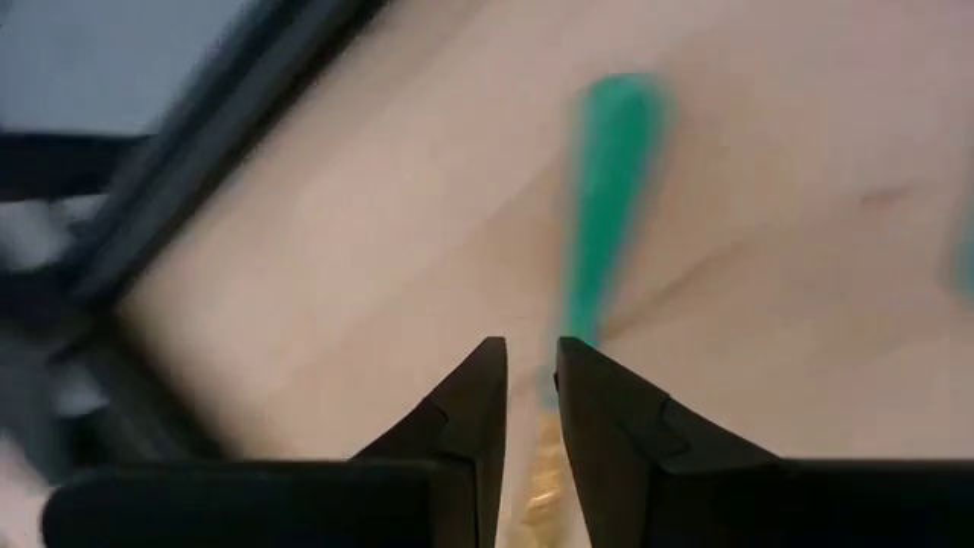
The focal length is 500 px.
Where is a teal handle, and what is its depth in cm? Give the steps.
Pixel: (624, 108)
Edge pixels: (597, 340), (629, 74)
Apparent size = √((629 − 597)² + (340 − 74)²) = 268 px
Physical size ≈ 7.3 cm
Depth = focal length × physical size / apparent size = 500 × 7.3 / 268 = 13.6 cm
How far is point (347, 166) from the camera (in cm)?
15.1
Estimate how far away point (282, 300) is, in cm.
17.0
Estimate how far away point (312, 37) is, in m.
0.135
